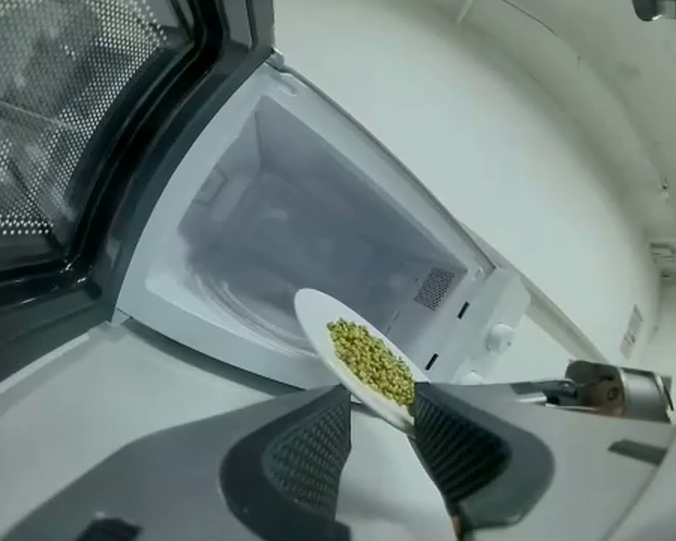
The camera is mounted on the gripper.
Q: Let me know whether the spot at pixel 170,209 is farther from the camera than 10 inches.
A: no
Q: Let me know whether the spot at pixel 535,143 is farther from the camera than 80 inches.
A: no
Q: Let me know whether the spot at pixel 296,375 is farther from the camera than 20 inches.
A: no
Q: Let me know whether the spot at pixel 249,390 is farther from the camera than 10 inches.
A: no
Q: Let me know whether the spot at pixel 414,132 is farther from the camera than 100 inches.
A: no
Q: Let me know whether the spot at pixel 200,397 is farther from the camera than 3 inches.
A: yes
